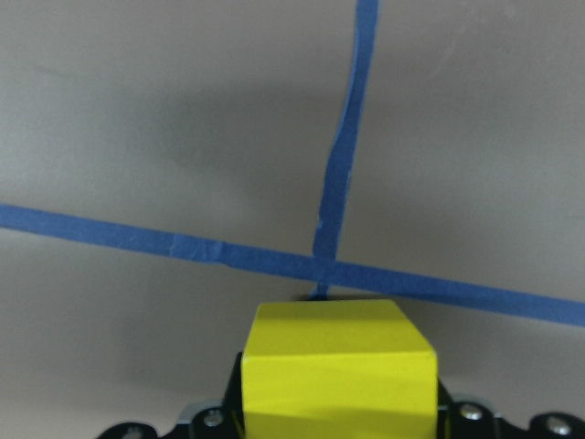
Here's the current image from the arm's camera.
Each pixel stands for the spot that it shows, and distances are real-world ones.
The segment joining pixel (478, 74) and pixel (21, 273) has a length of 0.200 metres.
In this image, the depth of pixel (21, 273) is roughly 0.173 metres.
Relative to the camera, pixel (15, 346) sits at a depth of 0.176 metres.
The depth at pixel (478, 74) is 0.164 metres.
